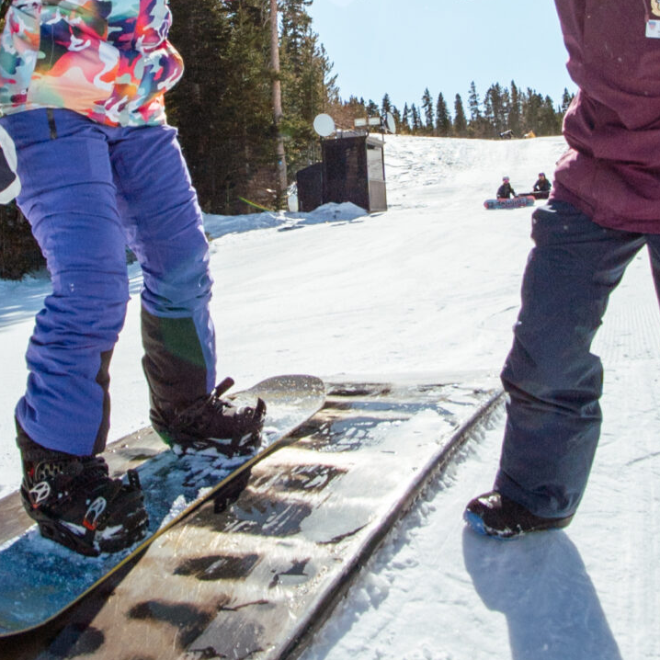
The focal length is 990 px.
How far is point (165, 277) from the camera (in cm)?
240.9
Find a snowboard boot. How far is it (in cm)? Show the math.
Location: (79, 499)
Edges: (18, 446), (142, 536)
Apparent size = √((142 − 18)² + (536 − 446)²) = 153 px
True size ≈ 29.2 cm
Distance from the camera = focal length × true size / apparent size = 990 × 29.2 / 153 = 188.9 cm
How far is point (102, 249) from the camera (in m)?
2.04
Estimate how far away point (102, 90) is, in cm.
216.1
